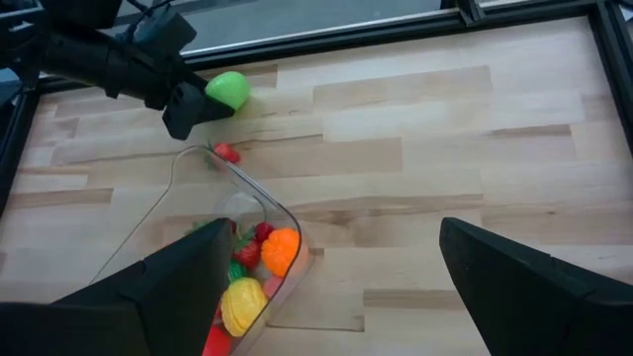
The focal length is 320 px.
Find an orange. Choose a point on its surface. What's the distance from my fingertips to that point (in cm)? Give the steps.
Where the fingertips would meet: pixel (347, 231), depth ≈ 10.9 cm
Orange: pixel (280, 247), depth ≈ 34.7 cm
Ahead = object depth - fingertip depth = 34.7 - 10.9 = 23.8 cm
Right of the fingertips ≈ -4.8 cm
Down from the fingertips ≈ 5.8 cm
Distance = sqrt(ahead^2 + right^2 + down^2) = sqrt(23.8^2 + (-4.8)^2 + 5.8^2) = 25.0 cm
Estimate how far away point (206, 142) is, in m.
0.459
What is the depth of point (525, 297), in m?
0.072
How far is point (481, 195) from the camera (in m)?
0.352
